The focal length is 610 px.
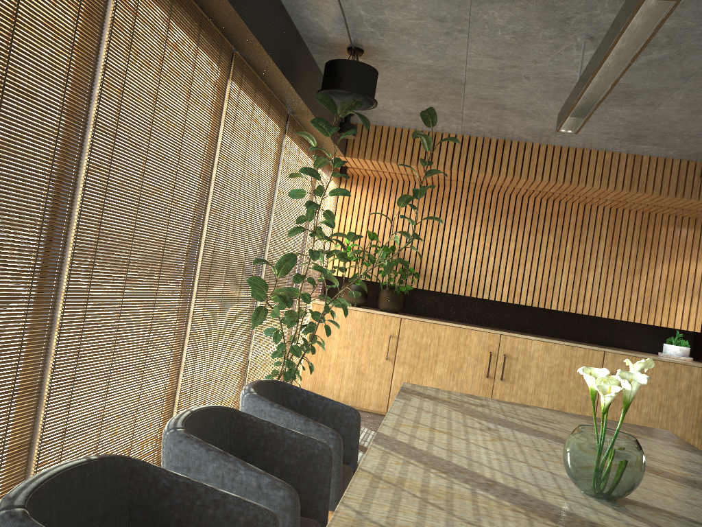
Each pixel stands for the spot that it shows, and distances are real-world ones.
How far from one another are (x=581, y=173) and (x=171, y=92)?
498 centimetres

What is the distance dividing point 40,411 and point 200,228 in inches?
69.2

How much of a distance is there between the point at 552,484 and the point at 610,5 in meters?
2.88

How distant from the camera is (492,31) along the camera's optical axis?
430cm

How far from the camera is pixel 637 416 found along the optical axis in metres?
7.16

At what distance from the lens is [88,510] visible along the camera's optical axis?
1.79 m

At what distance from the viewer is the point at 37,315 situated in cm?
264

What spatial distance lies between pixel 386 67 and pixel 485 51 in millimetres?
985

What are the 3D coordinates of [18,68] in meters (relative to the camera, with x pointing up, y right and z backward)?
(0.74, -1.27, -2.31)

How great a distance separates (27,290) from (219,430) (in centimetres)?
102

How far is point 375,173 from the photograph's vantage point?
320 inches

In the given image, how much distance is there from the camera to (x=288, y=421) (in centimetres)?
312

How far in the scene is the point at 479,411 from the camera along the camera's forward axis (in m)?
3.72

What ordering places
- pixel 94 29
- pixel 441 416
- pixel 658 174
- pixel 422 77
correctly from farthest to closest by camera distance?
pixel 658 174
pixel 422 77
pixel 441 416
pixel 94 29

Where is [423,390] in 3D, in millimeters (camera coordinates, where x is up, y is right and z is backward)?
(-871, 495, -4162)

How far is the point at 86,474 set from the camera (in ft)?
5.86

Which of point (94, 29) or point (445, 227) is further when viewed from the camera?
point (445, 227)

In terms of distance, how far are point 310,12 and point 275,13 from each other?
30 centimetres

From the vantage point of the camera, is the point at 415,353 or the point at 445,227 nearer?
the point at 415,353

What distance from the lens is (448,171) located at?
721 cm

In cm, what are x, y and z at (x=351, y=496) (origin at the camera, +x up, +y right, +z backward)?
(-73, 0, -189)

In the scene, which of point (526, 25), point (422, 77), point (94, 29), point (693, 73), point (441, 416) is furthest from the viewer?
point (422, 77)

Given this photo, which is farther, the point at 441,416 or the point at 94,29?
the point at 441,416
